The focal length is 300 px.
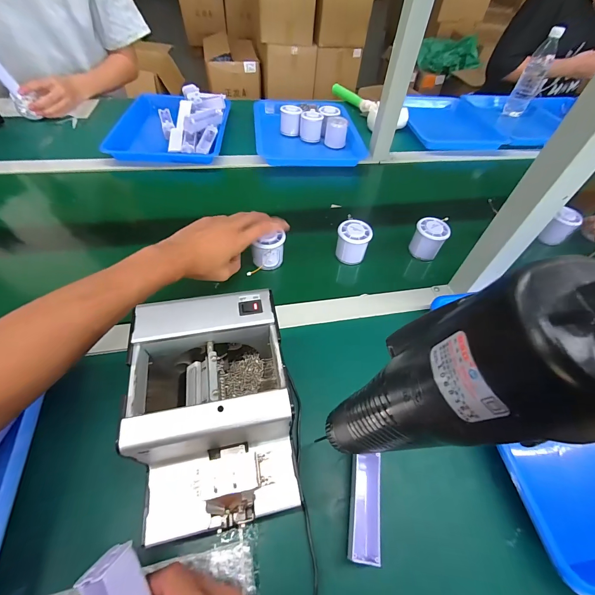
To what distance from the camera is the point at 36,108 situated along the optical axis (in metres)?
0.767

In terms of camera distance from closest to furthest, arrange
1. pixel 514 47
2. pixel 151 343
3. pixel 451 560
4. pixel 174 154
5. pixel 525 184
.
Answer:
pixel 151 343 → pixel 451 560 → pixel 525 184 → pixel 174 154 → pixel 514 47

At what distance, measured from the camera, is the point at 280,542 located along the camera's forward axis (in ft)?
0.971

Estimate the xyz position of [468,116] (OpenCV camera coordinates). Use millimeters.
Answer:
(603, -639, 1022)

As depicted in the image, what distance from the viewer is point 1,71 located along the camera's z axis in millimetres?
709

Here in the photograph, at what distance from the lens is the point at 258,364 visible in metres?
0.324

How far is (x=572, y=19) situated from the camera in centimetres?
113.2

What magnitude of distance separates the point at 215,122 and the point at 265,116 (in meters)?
0.185

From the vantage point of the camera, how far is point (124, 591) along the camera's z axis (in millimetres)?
220

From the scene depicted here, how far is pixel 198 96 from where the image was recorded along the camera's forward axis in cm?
79.7

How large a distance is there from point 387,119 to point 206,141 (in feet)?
1.420

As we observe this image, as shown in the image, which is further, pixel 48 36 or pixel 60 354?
pixel 48 36

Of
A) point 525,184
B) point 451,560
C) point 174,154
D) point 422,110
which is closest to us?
point 451,560

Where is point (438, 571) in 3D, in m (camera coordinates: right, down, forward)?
(0.144, 0.278, 0.304)

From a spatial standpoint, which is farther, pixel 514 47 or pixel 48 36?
pixel 514 47

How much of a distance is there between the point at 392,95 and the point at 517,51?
1222 mm

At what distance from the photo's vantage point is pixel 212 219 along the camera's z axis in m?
0.430

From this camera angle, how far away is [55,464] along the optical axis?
31.6 cm

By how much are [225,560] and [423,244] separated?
1.691 ft

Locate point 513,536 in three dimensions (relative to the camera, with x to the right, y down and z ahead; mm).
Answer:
(227, 250, 309)

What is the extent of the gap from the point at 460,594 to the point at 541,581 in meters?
0.079

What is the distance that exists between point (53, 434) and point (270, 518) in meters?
0.243

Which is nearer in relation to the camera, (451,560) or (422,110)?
(451,560)
